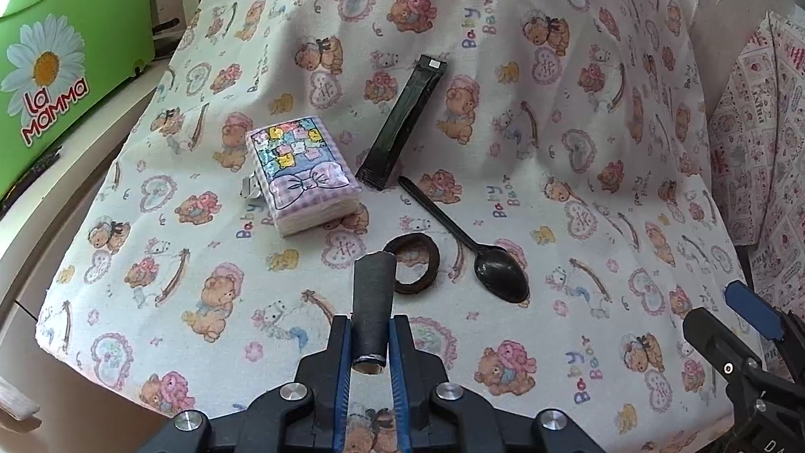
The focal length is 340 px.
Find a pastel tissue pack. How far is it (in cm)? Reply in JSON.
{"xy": [304, 175], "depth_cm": 19.4}
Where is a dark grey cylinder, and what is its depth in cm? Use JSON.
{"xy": [372, 305], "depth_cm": 12.6}
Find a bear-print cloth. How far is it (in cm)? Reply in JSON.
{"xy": [562, 100], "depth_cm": 21.7}
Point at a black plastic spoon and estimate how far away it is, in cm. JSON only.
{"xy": [479, 249], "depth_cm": 19.6}
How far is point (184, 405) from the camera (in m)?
0.132
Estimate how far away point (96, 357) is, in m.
0.139
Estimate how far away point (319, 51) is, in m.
0.220
